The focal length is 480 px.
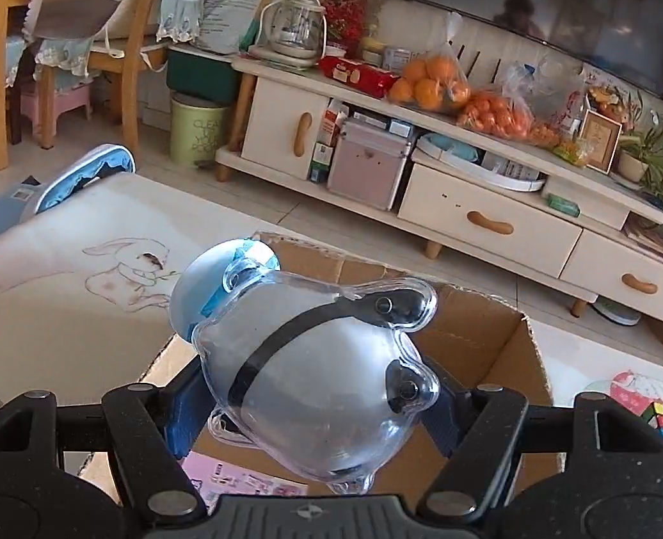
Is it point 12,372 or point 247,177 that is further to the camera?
point 247,177

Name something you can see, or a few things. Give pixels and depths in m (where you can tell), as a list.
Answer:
- printed play mat [20, 292]: 0.354 m
- TV cabinet [500, 222]: 1.267 m
- clear plastic panda-shaped bottle [316, 355]
- open cardboard box [508, 355]

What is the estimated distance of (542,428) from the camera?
85 millimetres

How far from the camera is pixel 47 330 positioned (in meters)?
0.33

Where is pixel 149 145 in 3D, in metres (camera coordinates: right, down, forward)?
(-0.683, -0.462, 1.654)

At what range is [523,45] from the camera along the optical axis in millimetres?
1274

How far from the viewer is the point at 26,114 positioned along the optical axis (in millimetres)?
1484

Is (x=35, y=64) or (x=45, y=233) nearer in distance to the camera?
(x=45, y=233)

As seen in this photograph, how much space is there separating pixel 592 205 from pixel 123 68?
1500 mm

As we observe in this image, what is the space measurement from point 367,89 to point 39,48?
1155 mm

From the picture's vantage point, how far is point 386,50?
1.30 metres

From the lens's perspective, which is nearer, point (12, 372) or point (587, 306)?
point (12, 372)

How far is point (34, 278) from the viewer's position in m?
0.37

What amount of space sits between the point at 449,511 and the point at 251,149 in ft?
4.90

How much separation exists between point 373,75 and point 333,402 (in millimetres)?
1258

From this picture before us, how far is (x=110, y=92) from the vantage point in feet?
5.68

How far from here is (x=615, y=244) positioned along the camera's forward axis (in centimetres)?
116.7

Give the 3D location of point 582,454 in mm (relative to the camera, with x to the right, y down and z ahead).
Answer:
(42, 31, 67)
